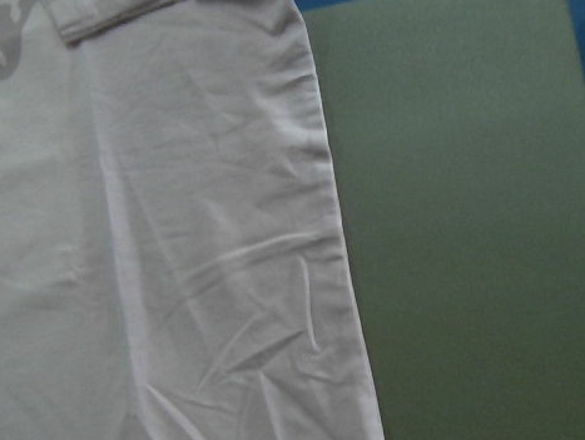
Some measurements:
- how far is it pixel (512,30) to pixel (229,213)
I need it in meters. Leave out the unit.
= 0.158
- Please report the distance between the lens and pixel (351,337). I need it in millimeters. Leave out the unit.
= 260
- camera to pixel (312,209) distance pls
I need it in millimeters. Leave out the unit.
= 273
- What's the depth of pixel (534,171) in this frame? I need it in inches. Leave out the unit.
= 10.0
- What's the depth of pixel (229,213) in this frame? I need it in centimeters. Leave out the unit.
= 28.2
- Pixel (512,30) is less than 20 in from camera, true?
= yes
